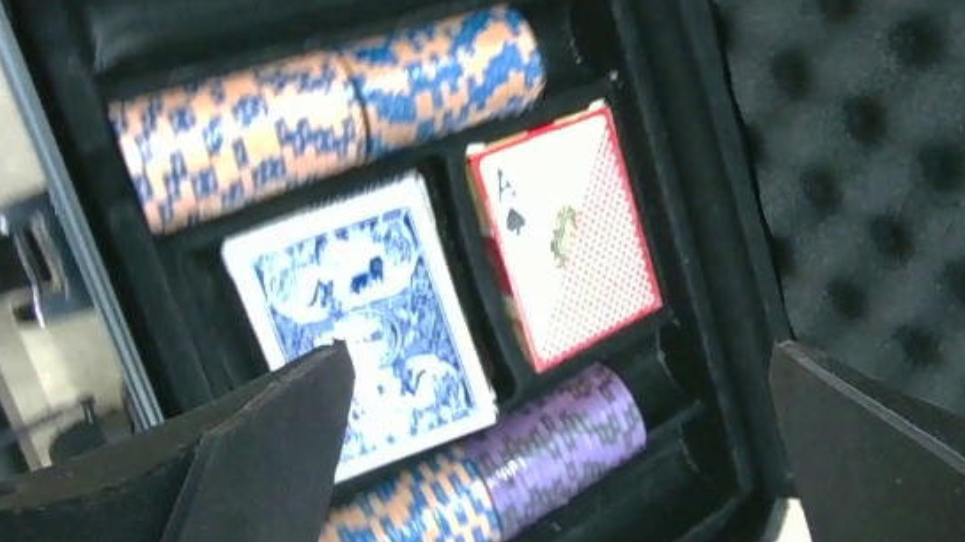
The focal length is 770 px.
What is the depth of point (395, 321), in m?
0.261
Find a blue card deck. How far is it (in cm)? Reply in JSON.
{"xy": [339, 275], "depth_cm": 25.5}
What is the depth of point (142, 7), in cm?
24.0
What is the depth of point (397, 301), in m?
0.260
